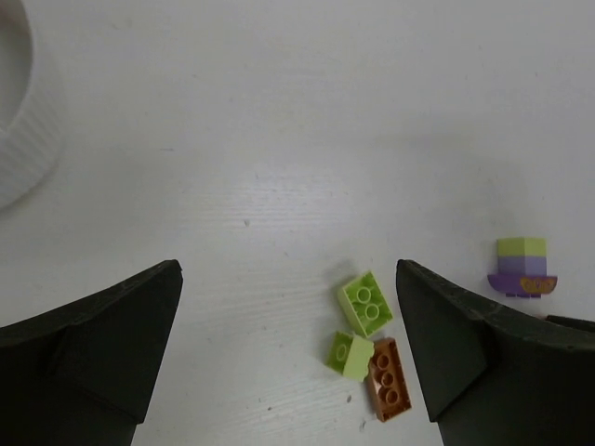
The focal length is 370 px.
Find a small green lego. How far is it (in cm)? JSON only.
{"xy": [363, 301], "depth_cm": 30.2}
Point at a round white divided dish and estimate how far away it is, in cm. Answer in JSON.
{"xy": [32, 95], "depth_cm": 16.6}
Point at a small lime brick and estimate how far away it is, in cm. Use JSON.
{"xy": [517, 245], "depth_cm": 36.8}
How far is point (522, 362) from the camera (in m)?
0.066
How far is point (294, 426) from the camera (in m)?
0.290
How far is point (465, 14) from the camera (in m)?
0.407
